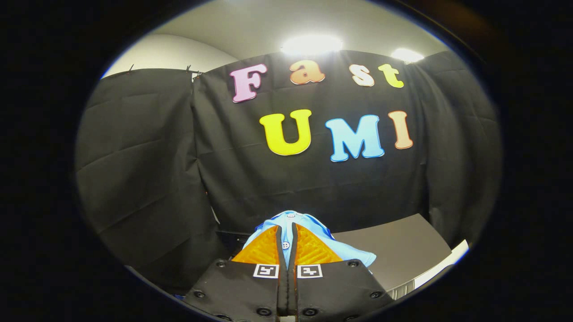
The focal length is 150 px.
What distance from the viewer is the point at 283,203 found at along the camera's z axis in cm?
97.0

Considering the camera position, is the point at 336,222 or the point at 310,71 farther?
the point at 336,222

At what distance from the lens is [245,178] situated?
0.941 metres

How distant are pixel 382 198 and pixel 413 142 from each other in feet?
1.741

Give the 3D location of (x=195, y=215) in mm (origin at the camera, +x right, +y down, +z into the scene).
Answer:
(-611, 361, 753)

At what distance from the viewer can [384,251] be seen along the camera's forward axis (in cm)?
28.3

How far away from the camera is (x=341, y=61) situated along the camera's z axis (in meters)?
0.724

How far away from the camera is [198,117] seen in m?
0.793

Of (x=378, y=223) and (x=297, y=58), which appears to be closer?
(x=297, y=58)

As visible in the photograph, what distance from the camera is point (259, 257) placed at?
7.9 centimetres

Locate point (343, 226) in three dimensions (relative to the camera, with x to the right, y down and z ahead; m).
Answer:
(0.388, 0.501, 0.954)

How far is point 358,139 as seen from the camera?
841 millimetres

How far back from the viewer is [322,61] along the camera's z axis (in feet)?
2.431

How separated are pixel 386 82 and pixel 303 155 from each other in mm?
914

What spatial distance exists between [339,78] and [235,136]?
83.1 centimetres

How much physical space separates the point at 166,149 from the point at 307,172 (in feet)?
3.001
